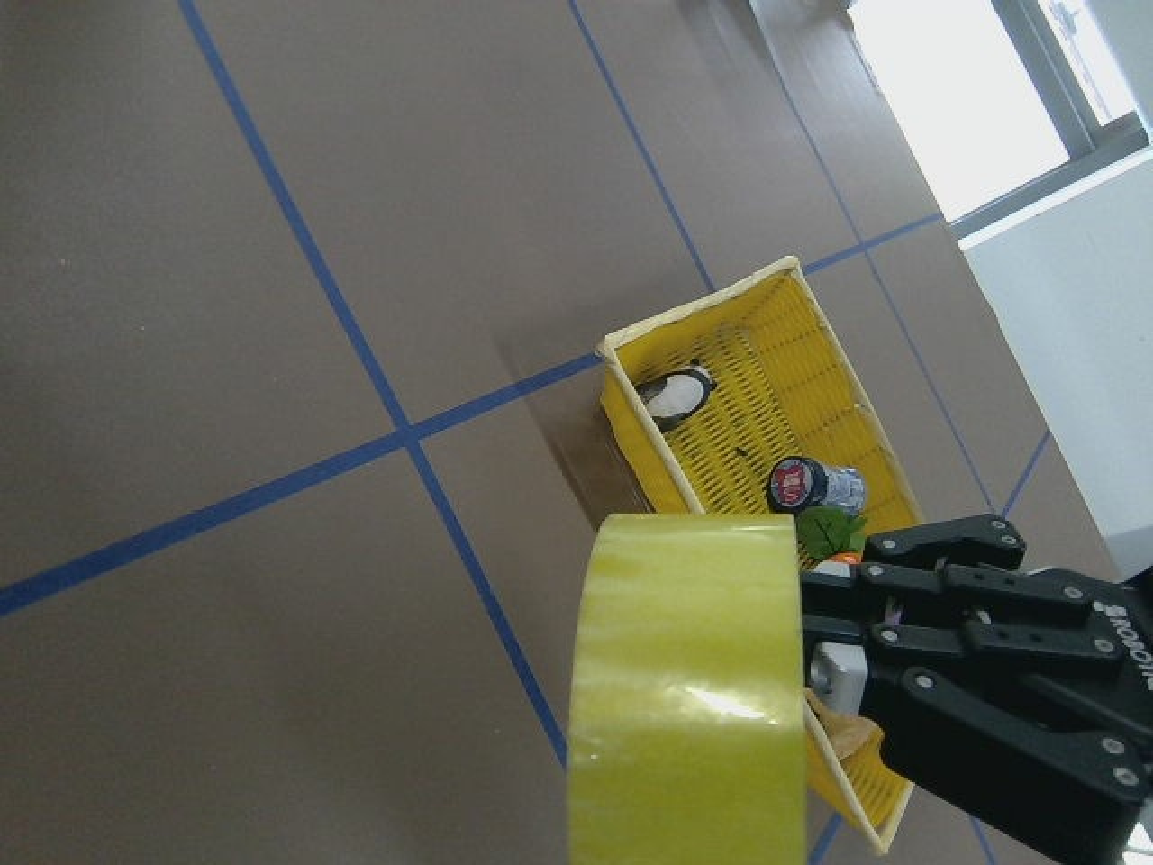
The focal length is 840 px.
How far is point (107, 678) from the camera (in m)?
0.341
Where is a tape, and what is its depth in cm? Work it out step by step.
Location: (687, 716)
Endpoints: (573, 690), (802, 690)
Size in the image = 802 - 573 = 229 px
Physical size: about 5.1 cm
Distance = focal length * physical size / size in the image = 840 * 5.1 / 229 = 18.7 cm
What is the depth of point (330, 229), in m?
0.497
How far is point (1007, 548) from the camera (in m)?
0.292
